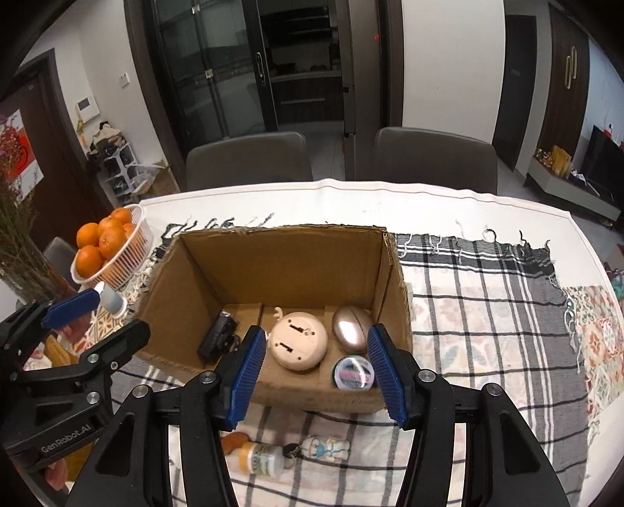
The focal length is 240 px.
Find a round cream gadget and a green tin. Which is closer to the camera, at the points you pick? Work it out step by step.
Round cream gadget: pixel (298, 345), depth ≈ 26.4 cm
Green tin: pixel (354, 373), depth ≈ 23.9 cm
Comparison: 23.9 < 26.4
Closer to the camera: green tin
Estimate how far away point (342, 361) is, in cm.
24.9
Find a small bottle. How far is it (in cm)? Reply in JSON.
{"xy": [261, 458], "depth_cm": 18.4}
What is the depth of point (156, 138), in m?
1.228
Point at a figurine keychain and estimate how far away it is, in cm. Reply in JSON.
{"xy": [326, 449], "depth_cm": 20.3}
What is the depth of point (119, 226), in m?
0.381
